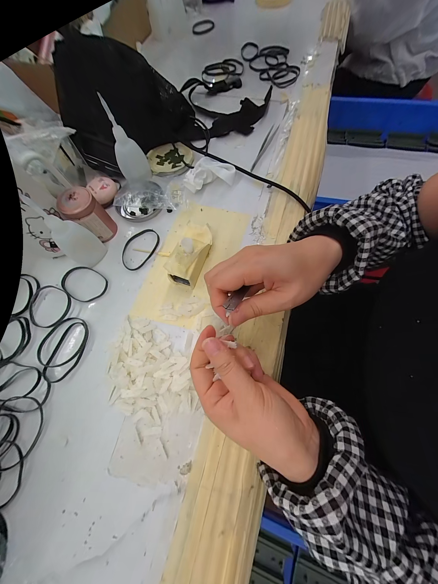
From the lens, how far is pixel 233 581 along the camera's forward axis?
0.574 feet

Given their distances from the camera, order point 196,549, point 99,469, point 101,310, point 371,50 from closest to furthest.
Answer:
point 196,549
point 99,469
point 101,310
point 371,50

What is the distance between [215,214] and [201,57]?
0.64 meters

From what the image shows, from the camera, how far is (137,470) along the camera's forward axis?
20.9 cm

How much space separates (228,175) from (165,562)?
46.8 centimetres

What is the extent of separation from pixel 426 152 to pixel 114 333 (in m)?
0.85

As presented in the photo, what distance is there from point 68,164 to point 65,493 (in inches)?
16.41

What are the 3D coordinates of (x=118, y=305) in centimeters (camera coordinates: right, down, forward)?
(-13.7, 1.8, 27.5)

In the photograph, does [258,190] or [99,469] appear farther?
[258,190]

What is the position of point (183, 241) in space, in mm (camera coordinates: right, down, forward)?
(-44, -62, 248)

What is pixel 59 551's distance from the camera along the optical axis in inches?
7.48

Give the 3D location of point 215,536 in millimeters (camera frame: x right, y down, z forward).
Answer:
(-3, 221, 182)

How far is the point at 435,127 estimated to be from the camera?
21.76 inches

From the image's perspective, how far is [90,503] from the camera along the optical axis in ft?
0.66

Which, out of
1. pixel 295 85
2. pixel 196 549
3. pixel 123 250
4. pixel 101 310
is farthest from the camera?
pixel 295 85

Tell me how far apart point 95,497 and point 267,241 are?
13.96 inches

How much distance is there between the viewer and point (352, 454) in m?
0.15

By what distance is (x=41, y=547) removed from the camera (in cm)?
19.1

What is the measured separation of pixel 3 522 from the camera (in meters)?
0.20

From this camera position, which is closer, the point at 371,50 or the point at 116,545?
the point at 116,545

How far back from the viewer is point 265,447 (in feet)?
0.50

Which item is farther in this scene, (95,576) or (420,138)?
(420,138)

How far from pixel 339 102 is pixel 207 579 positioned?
35.30 inches
